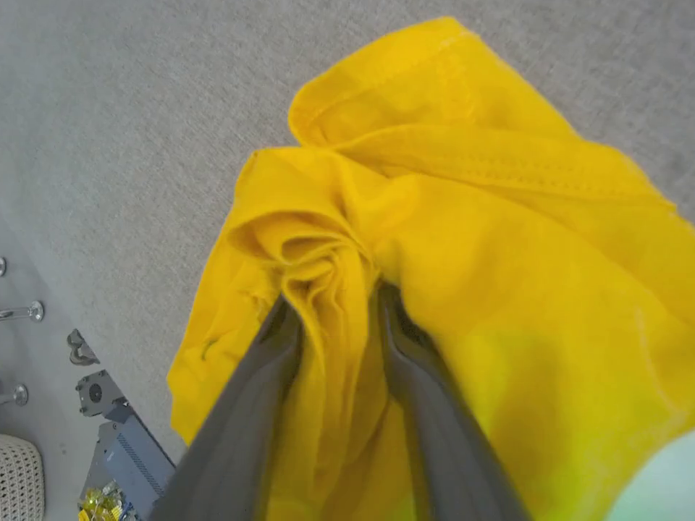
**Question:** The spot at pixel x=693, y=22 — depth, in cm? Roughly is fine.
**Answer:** Roughly 9 centimetres.

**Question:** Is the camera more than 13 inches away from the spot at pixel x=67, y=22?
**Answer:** Nope

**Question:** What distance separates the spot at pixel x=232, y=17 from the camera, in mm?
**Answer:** Depth: 129 millimetres.

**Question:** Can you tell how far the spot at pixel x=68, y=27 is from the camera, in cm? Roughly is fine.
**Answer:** Its depth is about 16 centimetres.

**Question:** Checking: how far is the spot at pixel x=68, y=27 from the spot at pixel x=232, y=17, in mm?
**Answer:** About 103 millimetres, straight-line.

